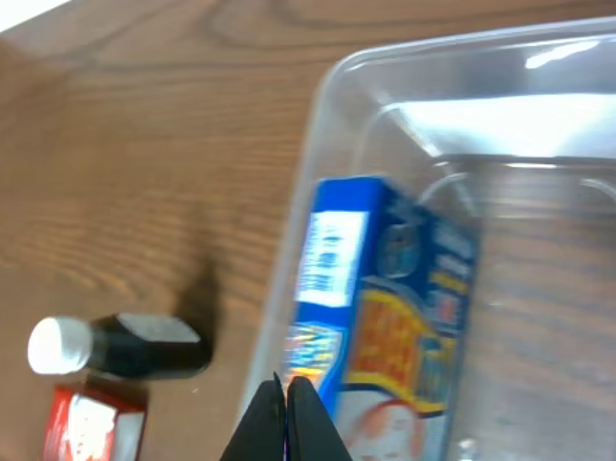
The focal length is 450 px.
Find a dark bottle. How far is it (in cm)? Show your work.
Pixel: (128, 346)
Opposite edges: (28, 346), (208, 346)
Apparent span = 208 - 28 = 180 px
Real span: about 11.2 cm
Depth = focal length * real span / apparent span = 450 * 11.2 / 180 = 28.0 cm
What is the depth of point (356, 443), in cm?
16.4
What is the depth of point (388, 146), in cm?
23.6
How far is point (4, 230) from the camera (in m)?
0.542
